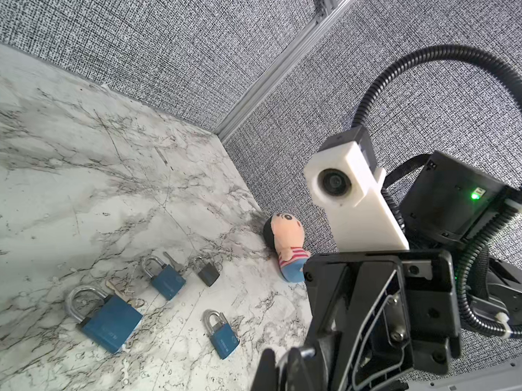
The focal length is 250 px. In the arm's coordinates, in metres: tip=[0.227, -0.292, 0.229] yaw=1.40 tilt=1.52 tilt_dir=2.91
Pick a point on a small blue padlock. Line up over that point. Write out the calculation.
Small blue padlock: pixel (108, 327)
Where the gripper would land: (277, 365)
Offset right in the image ≈ -0.021 m
Offset up in the image ≈ 0.109 m
Image right, in the arm's axes = (cos(yaw), sin(yaw)) = (cos(1.40), sin(1.40)) = (0.170, 0.985)
Image up, in the arm's axes = (-sin(yaw), cos(yaw)) = (-0.985, 0.170)
Move = offset right * image right + offset up * image up = -0.021 * (0.170, 0.985) + 0.109 * (-0.985, 0.170) = (-0.111, -0.002) m
New position = tip + move = (0.227, -0.292) + (-0.111, -0.002) = (0.116, -0.294) m
Distance to move = sqrt((-0.111)^2 + (-0.002)^2) = 0.111 m
Lined up already (within 0.02 m)? 0.111 >= 0.02, so no
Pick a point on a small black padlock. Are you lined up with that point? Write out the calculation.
Small black padlock: pixel (205, 267)
Where the gripper would land: (277, 365)
Offset right in the image ≈ 0.058 m (measured parallel to the ground, though from here the point appears left of the landing spot)
Offset up in the image ≈ 0.264 m
Image right, in the arm's axes = (cos(yaw), sin(yaw)) = (cos(1.40), sin(1.40)) = (0.170, 0.985)
Image up, in the arm's axes = (-sin(yaw), cos(yaw)) = (-0.985, 0.170)
Move = offset right * image right + offset up * image up = 0.058 * (0.170, 0.985) + 0.264 * (-0.985, 0.170) = (-0.250, 0.102) m
New position = tip + move = (0.227, -0.292) + (-0.250, 0.102) = (-0.023, -0.190) m
Distance to move = sqrt((-0.250)^2 + 0.102^2) = 0.270 m
Lined up (within 0.02 m)? 0.270 >= 0.02, so no
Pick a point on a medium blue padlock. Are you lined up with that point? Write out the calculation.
Medium blue padlock: pixel (168, 281)
Where the gripper would land: (277, 365)
Offset right in the image ≈ 0.012 m (measured parallel to the ground, though from here the point appears left of the landing spot)
Offset up in the image ≈ 0.195 m
Image right, in the arm's axes = (cos(yaw), sin(yaw)) = (cos(1.40), sin(1.40)) = (0.170, 0.985)
Image up, in the arm's axes = (-sin(yaw), cos(yaw)) = (-0.985, 0.170)
Move = offset right * image right + offset up * image up = 0.012 * (0.170, 0.985) + 0.195 * (-0.985, 0.170) = (-0.190, 0.045) m
New position = tip + move = (0.227, -0.292) + (-0.190, 0.045) = (0.037, -0.247) m
Distance to move = sqrt((-0.190)^2 + 0.045^2) = 0.195 m
Lined up (within 0.02 m)? 0.195 >= 0.02, so no
